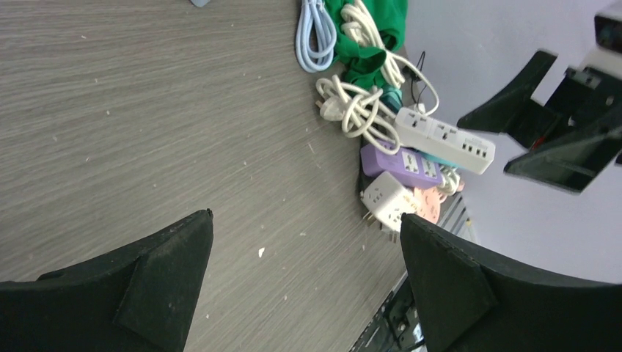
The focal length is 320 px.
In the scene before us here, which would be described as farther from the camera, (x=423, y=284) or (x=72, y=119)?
(x=72, y=119)

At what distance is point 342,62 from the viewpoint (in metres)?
0.49

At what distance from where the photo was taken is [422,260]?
11.7cm

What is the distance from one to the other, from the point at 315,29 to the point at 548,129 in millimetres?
319

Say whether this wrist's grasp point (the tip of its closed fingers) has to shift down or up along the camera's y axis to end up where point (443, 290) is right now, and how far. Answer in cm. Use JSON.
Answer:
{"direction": "down", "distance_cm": 1.8}

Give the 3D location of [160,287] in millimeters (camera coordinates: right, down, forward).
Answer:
(-46, 34, 97)

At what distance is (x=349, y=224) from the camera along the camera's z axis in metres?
0.46

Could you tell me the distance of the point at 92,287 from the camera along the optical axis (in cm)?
6.6

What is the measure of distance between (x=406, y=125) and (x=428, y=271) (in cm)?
40.8

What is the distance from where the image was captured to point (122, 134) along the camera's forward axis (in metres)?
0.27

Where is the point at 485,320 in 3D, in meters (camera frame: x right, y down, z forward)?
(0.042, 0.034, 0.076)

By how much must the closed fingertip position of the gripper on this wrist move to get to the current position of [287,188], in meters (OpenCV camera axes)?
(-0.026, -0.006, 0.237)

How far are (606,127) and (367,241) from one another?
11.99 inches

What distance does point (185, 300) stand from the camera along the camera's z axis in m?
0.12

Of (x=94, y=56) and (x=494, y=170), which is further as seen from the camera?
(x=494, y=170)

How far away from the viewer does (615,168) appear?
0.57 m

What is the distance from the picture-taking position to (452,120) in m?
0.70

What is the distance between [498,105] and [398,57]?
25.8 cm

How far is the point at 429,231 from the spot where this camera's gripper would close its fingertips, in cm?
5.8

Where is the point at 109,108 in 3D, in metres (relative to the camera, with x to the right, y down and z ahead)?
(-0.168, -0.058, 0.262)

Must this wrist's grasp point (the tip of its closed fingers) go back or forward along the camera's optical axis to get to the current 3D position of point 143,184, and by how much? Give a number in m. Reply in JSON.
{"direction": "forward", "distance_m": 0.123}

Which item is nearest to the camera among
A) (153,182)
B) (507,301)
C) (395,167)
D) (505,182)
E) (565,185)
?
(507,301)

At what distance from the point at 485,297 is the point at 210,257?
27.3cm

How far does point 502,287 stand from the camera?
0.227ft

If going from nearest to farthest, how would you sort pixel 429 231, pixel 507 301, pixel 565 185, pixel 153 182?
1. pixel 507 301
2. pixel 429 231
3. pixel 153 182
4. pixel 565 185

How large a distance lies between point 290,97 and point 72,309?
1.221 ft

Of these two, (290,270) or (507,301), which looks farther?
(290,270)
